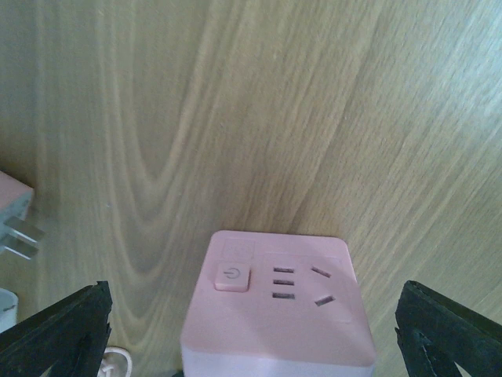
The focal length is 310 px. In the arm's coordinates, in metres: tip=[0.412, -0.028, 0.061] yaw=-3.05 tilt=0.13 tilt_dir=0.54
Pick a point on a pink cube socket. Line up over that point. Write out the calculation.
Pink cube socket: at (274, 283)
Going straight down, the gripper lands at: (263, 218)
Error right in the image ~ 0.006 m
Error up in the image ~ -0.008 m
Image right, in the arm's axes = (cos(yaw), sin(yaw)) = (cos(-3.05), sin(-3.05)) = (-0.996, -0.091)
Image up, in the arm's axes = (-sin(yaw), cos(yaw)) = (0.091, -0.996)
Move = error right * image right + error up * image up = 0.006 * (-0.996, -0.091) + (-0.008) * (0.091, -0.996) = (-0.007, 0.007) m
Goal = tip + move = (0.412, -0.028) + (-0.007, 0.007) = (0.405, -0.021) m
Length of the move = sqrt((-0.007)**2 + 0.007**2) = 0.010 m
Lined up before the move (within 0.02 m)? 0.010 < 0.02, so yes
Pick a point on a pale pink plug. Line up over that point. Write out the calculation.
Pale pink plug: at (16, 216)
Going straight down, the gripper lands at: (263, 218)
Error right in the image ~ -0.112 m
Error up in the image ~ 0.001 m
Image right, in the arm's axes = (cos(yaw), sin(yaw)) = (cos(-3.05), sin(-3.05)) = (-0.996, -0.091)
Image up, in the arm's axes = (-sin(yaw), cos(yaw)) = (0.091, -0.996)
Move = error right * image right + error up * image up = -0.112 * (-0.996, -0.091) + 0.001 * (0.091, -0.996) = (0.112, 0.009) m
Goal = tip + move = (0.412, -0.028) + (0.112, 0.009) = (0.524, -0.019) m
Length of the move = sqrt(0.112**2 + 0.009**2) = 0.112 m
Lined up before the move (within 0.02 m)? 0.112 >= 0.02, so no
